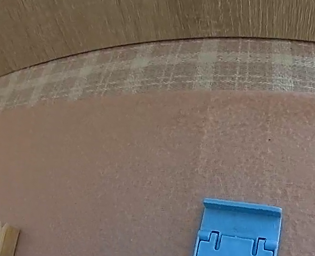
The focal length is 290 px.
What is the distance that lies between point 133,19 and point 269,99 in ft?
0.43

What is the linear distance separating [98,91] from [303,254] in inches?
6.57

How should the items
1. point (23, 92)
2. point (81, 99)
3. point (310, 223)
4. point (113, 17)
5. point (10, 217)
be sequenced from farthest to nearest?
point (23, 92)
point (113, 17)
point (81, 99)
point (10, 217)
point (310, 223)

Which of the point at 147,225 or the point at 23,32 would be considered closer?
the point at 147,225

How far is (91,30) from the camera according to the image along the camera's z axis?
0.801ft

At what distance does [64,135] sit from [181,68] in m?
0.09

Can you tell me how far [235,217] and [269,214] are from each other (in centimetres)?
1.5

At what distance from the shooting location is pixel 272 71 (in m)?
0.17

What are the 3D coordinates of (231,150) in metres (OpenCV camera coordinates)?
(0.037, 0.011, 0.146)

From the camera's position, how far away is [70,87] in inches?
8.82

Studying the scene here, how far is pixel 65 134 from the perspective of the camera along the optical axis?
0.20 meters

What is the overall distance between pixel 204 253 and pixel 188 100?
90mm

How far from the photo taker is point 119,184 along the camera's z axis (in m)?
0.16

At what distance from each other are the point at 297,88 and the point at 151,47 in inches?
4.37

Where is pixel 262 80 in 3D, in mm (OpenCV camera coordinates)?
(60, -31, 166)

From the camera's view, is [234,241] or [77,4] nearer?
[234,241]

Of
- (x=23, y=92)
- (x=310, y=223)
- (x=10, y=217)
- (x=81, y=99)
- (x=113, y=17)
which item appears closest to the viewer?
(x=310, y=223)

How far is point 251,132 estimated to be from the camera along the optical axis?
14.8 centimetres

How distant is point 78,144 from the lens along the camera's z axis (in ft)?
0.61

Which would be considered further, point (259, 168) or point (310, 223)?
point (259, 168)

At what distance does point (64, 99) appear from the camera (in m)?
0.22

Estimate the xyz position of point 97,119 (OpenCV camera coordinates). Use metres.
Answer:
(-0.039, -0.007, 0.191)

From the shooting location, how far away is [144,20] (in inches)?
8.92
